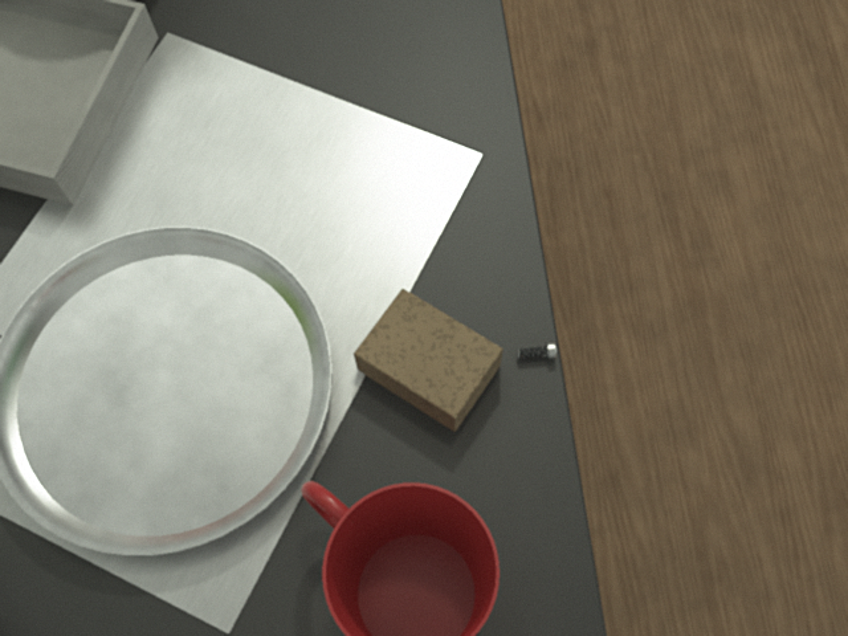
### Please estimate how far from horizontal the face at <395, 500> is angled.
85 deg

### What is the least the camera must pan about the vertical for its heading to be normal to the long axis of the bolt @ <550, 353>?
5 deg

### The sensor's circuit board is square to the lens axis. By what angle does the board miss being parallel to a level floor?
23 deg

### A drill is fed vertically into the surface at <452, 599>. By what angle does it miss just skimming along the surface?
90 deg

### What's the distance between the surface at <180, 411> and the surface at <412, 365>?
6 inches

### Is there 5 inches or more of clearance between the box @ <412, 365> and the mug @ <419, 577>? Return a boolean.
false

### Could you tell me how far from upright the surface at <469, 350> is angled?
90 deg

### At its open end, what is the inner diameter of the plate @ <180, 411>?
9 inches

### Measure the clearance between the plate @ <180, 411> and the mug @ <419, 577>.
1 inch

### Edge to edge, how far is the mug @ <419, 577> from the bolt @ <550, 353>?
5 inches

